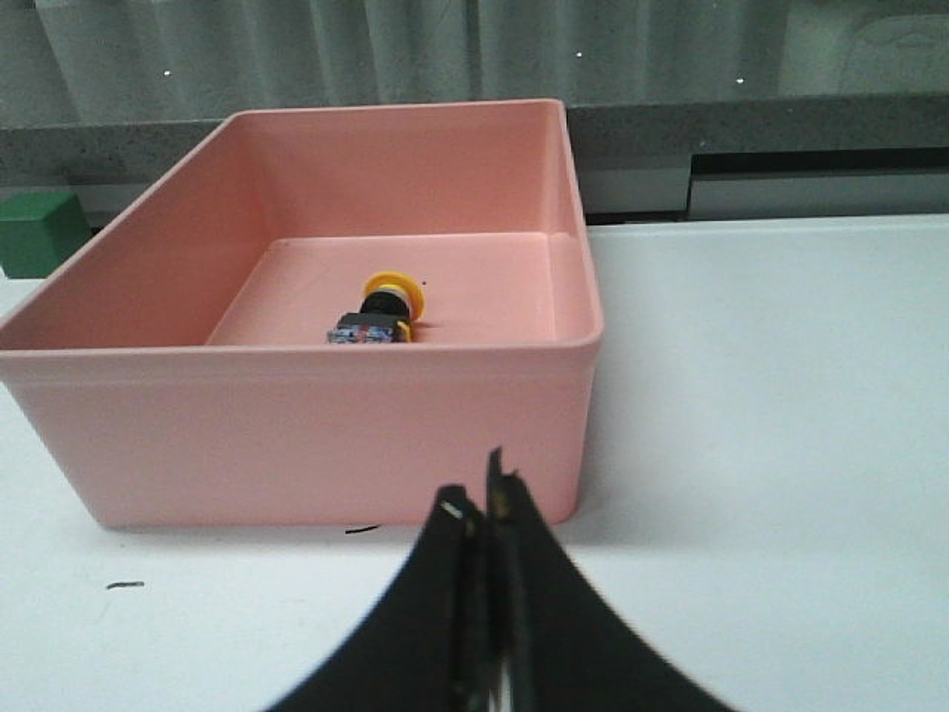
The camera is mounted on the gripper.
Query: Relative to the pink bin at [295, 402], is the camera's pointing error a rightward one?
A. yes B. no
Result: A.
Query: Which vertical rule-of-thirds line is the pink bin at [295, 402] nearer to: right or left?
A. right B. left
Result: B.
